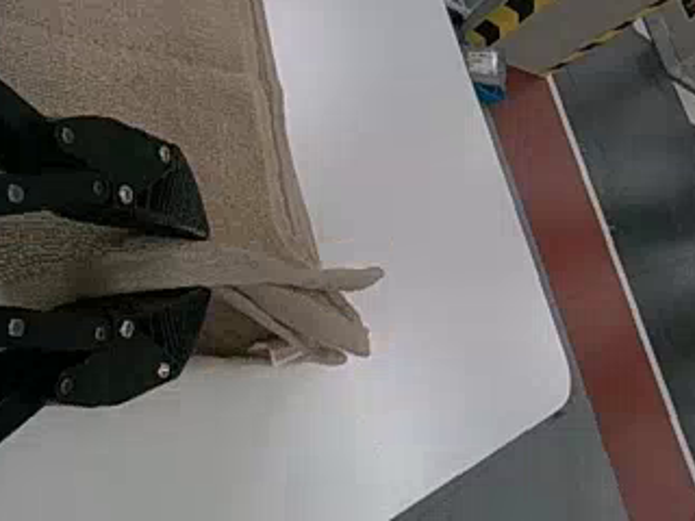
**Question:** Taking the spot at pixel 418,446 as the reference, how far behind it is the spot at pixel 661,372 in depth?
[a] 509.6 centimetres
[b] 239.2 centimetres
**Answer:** [b] 239.2 centimetres

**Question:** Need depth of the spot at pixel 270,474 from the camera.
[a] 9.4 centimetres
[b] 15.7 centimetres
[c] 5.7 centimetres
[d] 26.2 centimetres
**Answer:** [d] 26.2 centimetres

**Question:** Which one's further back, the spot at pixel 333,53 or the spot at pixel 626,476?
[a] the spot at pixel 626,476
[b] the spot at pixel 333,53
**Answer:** [a] the spot at pixel 626,476

